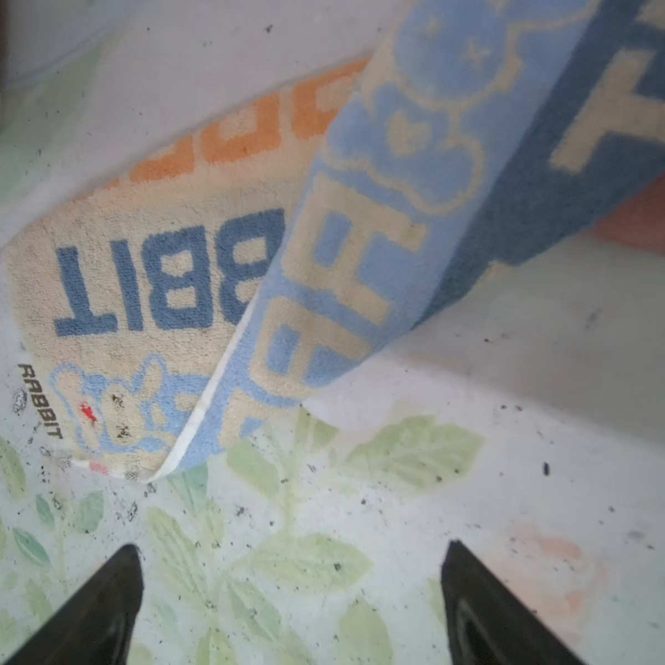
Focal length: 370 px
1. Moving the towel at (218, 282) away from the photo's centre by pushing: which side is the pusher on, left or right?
right
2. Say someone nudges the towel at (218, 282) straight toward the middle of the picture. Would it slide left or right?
right
